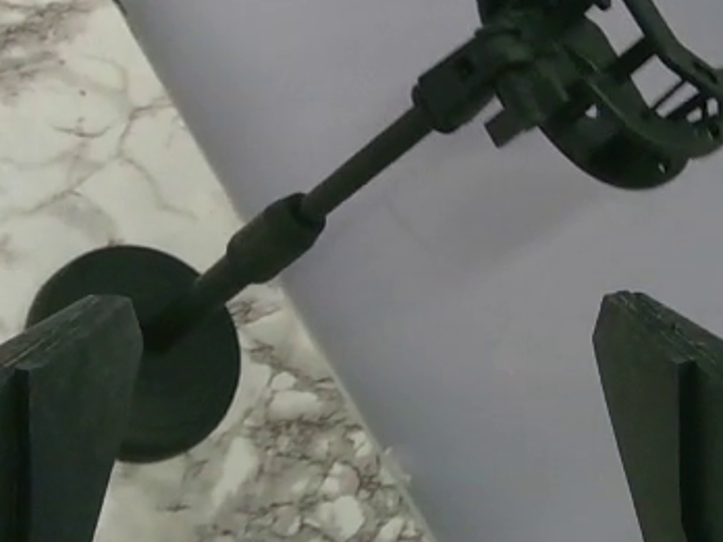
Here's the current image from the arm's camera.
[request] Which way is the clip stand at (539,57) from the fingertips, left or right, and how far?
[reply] Looks like 2.1 in right.
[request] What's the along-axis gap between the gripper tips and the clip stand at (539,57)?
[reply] Roughly 5.0 in.
